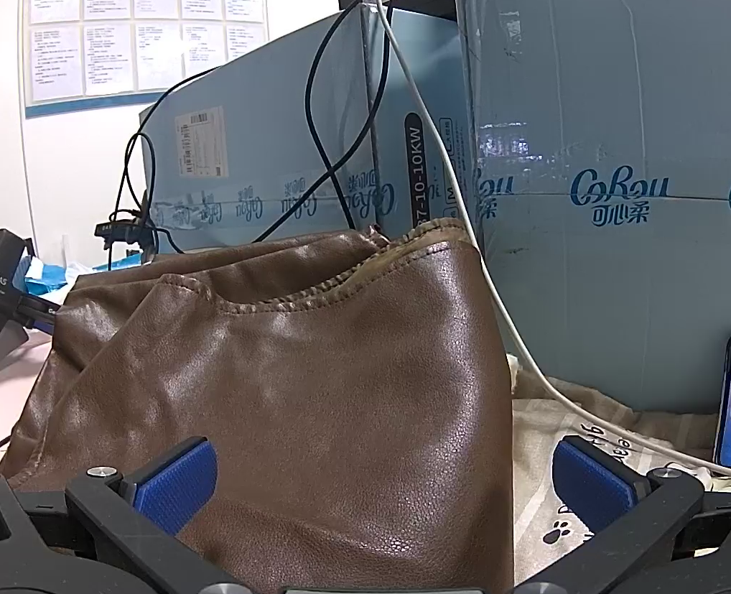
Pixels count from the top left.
- Where along the depth axis is pixel column 184, row 14, counting from the camera?
A: 1409 mm B: 2130 mm
- B
- Is pixel column 324, row 531 less than 80 mm from the camera?
A: Yes B: No
- B
- Which is nearest the camera out of pixel column 534, row 177 and pixel column 60, row 117?
A: pixel column 60, row 117 B: pixel column 534, row 177
- B
- What is the distance between the camera and pixel column 384, row 291?
A: 222 mm B: 394 mm
- A
- Estimate the camera's range to pixel column 126, row 85.
A: 920 mm B: 191 mm C: 420 mm D: 2018 mm
- D
- Find the depth of pixel column 567, row 102.
A: 477 mm B: 254 mm
- B
